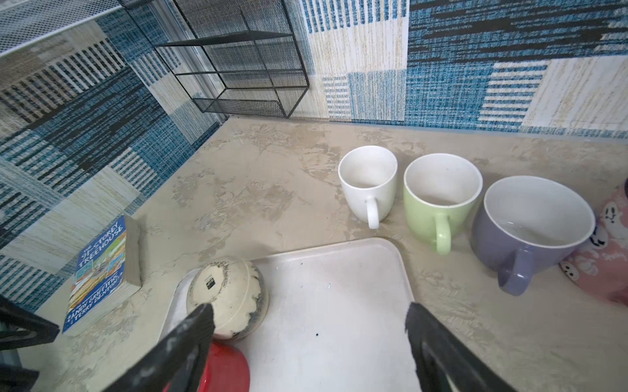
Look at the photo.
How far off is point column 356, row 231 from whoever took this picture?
372 millimetres
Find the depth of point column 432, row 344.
76 millimetres
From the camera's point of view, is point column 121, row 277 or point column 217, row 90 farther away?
point column 217, row 90
